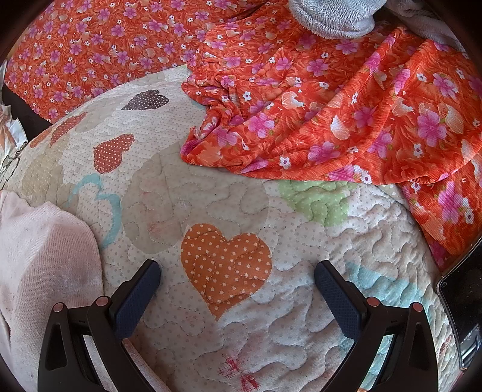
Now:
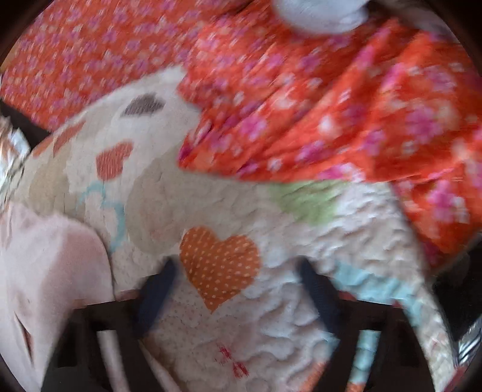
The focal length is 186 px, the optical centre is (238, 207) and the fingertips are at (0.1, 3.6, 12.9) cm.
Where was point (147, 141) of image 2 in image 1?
[149, 135]
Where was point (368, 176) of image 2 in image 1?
[377, 178]
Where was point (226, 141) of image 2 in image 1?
[234, 138]
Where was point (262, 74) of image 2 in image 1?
[270, 75]
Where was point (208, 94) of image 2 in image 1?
[214, 93]
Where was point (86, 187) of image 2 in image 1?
[82, 178]
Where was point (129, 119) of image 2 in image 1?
[130, 113]
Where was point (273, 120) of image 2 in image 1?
[282, 120]
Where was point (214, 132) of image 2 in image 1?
[220, 128]
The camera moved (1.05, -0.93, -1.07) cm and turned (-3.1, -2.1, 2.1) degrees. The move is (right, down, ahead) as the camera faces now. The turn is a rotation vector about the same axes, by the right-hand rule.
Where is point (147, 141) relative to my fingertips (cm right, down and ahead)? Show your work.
In image 1: (149, 135)
Lens distortion: noticeable, but triangulation still works here
Corrected for the turn = (149, 135) rotated by (3.1, 2.1, -2.1) degrees = (153, 128)
Shift in y = 128 - 141 = -13 px
Pixels from centre = 128 - 207 = -79 px
Depth = (focal length * move down - pixels from centre * move ahead) / shift = (186 * (-0.93) - (-79) * (-1.07)) / (-13) = (-172.98 - 84.53) / (-13) = -257.51 / (-13) = 19.8 cm
Right of the camera: about -11.1 cm
Down from the camera: about -8.1 cm
From the fingertips = (right, down, depth) - fingertips = (-11.1, -8.1, 19.8) - (0.1, 3.6, 12.9) = (-11.2, -11.7, 6.9) cm
Would the fingertips close on that exact spot? no
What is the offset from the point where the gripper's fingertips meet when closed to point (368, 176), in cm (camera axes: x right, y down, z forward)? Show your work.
In image 1: (377, 178)
Lens distortion: too large to triangulate
Depth: about 13.6 cm
Right of the camera: about 11.8 cm
Down from the camera: about -2.8 cm
From the fingertips = (right, down, depth) - fingertips = (11.8, -2.8, 13.6) - (0.1, 3.6, 12.9) = (11.7, -6.4, 0.7) cm
Would the fingertips close on that exact spot? no
